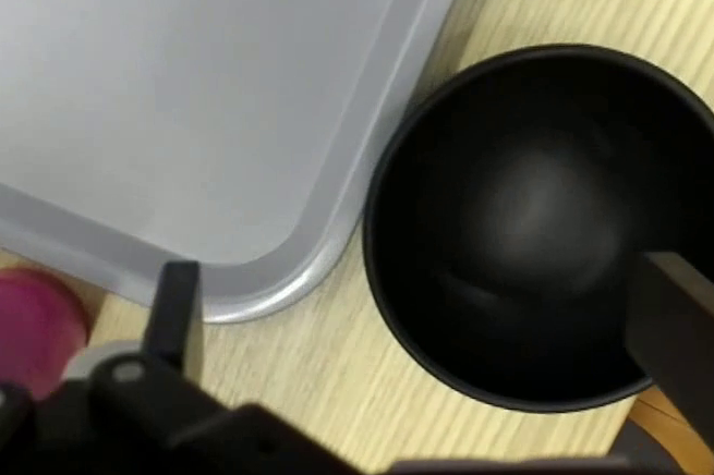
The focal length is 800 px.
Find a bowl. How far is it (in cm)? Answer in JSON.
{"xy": [549, 196], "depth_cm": 30.7}
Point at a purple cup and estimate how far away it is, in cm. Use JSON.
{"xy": [10, 321], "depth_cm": 27.1}
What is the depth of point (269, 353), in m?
0.335
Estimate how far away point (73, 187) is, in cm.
32.3
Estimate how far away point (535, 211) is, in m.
0.309
